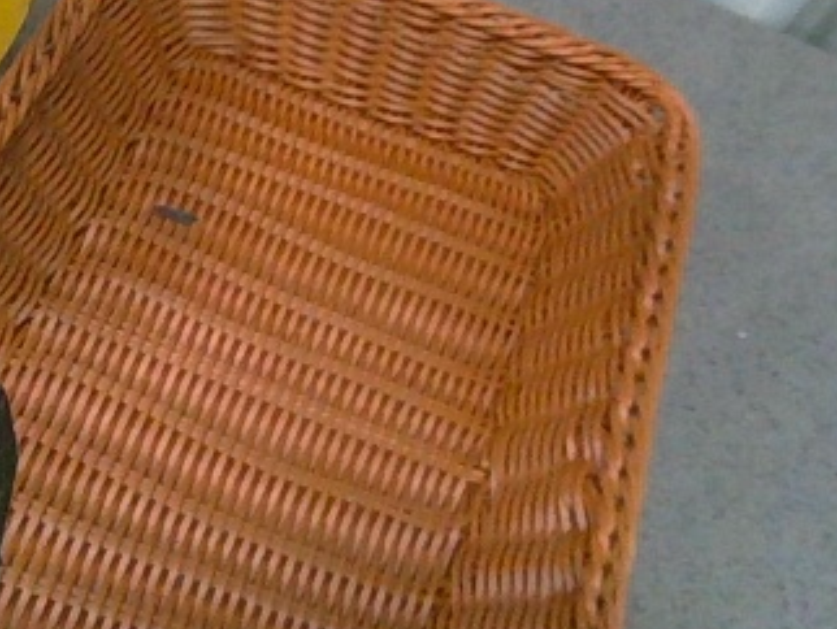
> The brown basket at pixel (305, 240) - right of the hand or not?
nope
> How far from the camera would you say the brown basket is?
approx. 40.4 cm
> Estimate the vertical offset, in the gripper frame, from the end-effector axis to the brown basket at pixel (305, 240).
15.3 cm down
